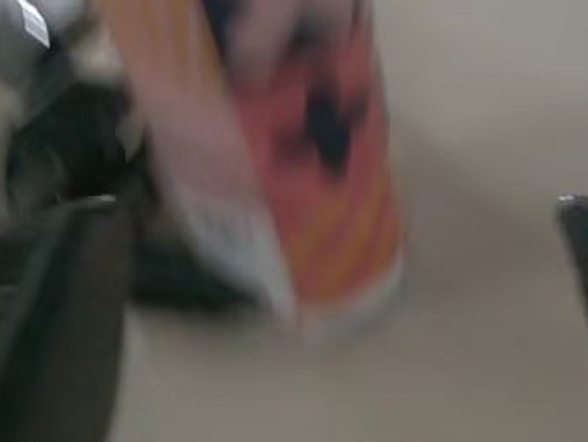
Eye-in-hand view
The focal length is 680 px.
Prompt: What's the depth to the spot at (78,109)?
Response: Roughly 22.0cm.

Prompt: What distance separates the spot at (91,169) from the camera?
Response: That's 22.2cm.

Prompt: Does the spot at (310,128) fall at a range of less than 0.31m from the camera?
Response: Yes.

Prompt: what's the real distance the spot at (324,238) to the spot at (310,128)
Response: Estimated: 3.6cm.

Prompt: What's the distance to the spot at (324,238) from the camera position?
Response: Estimated at 17.9cm.

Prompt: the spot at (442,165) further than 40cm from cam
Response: No.

